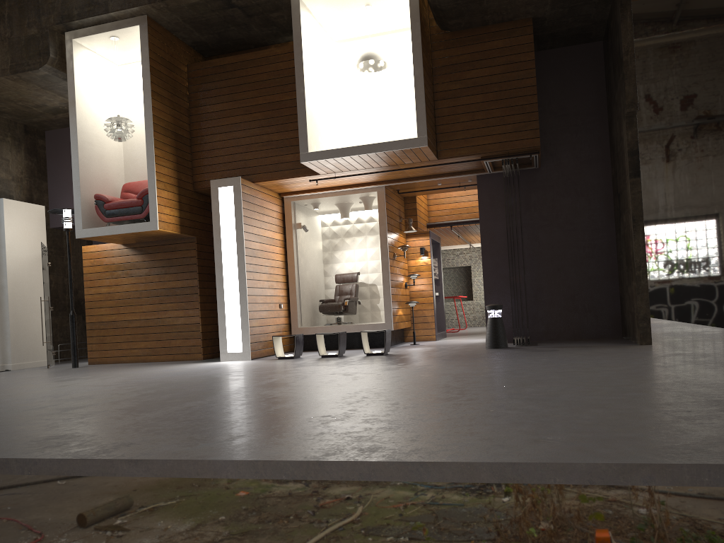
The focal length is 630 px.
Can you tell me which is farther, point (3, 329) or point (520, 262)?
point (3, 329)

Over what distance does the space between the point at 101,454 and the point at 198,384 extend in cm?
348

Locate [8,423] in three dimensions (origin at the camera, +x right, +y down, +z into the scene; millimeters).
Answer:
(-2679, 918, 4751)

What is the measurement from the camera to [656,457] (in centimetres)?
263

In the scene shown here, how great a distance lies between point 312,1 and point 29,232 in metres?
7.01

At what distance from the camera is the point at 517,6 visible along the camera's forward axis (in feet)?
30.5

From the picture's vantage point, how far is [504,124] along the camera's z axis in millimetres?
9775

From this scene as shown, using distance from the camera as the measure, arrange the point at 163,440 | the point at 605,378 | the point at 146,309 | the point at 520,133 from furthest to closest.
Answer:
the point at 146,309 → the point at 520,133 → the point at 605,378 → the point at 163,440

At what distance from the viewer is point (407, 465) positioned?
282 cm

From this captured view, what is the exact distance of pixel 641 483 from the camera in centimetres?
256

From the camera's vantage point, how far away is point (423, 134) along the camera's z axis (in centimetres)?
919

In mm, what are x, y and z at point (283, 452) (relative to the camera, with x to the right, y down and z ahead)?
(-397, 757, 3157)

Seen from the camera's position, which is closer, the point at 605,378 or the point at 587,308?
the point at 605,378

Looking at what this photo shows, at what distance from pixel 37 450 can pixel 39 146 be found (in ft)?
39.3

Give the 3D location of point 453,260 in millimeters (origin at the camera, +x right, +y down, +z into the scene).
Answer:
(3043, -1405, 20810)

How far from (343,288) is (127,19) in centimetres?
623

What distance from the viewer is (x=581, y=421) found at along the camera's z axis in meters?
3.52

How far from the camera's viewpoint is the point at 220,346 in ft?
34.8

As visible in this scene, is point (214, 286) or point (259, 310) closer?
point (259, 310)

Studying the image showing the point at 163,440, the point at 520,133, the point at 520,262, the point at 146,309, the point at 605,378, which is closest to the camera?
the point at 163,440

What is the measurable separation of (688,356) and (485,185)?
5394 mm

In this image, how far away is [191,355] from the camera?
37.1 ft

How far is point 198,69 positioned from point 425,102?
4530 mm
